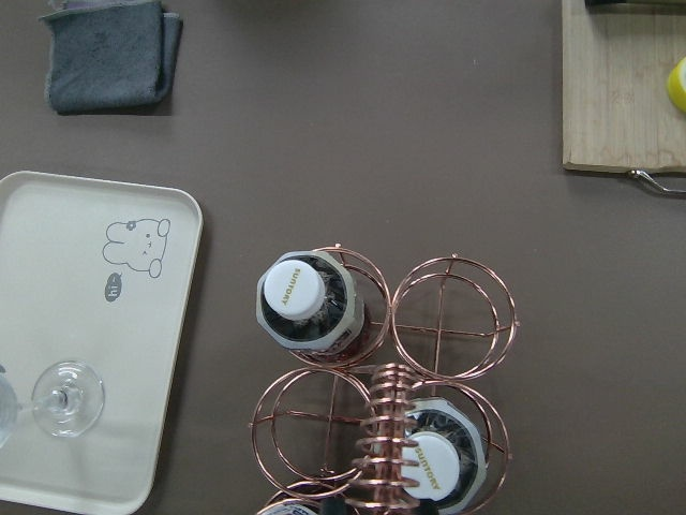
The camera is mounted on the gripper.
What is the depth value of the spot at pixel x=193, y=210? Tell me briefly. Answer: Close to 49.5 cm.
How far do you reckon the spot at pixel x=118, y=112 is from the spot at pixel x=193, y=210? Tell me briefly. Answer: Roughly 14.0 cm in a straight line.
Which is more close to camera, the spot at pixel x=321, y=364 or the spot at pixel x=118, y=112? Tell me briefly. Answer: The spot at pixel x=321, y=364 sits closer.
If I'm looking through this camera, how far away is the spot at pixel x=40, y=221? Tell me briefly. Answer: 50.1 cm.
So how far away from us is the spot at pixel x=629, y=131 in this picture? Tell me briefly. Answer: Somewhere near 48.7 cm.
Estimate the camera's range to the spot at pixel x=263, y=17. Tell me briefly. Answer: 53.5 cm.
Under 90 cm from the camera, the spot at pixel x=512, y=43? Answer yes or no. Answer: yes
